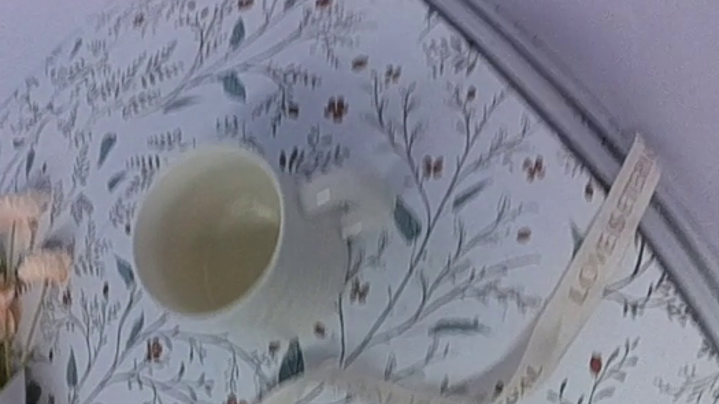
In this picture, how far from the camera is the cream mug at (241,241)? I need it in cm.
About 28.9 centimetres
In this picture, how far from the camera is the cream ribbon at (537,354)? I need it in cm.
About 24.0 centimetres
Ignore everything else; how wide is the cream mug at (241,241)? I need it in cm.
About 7.5 centimetres
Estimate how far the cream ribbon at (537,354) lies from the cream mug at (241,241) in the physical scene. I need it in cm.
About 19.0 centimetres
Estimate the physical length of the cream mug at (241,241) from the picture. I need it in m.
About 0.118 metres
